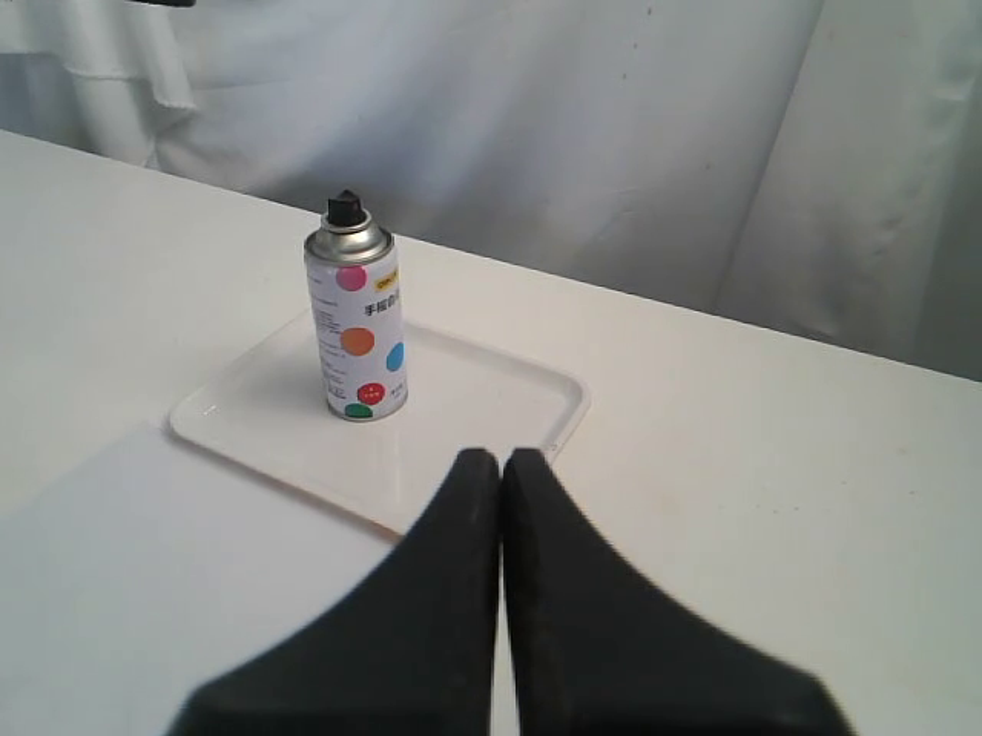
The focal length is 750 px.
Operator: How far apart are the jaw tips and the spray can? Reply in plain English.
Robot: approx 36.0cm
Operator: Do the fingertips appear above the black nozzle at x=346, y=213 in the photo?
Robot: No.
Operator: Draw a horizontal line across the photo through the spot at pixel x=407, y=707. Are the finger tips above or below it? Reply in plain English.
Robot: In the photo, the finger tips are above the spot at pixel x=407, y=707.
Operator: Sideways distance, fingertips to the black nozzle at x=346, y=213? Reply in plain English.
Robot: Should be 8.6cm to the left.
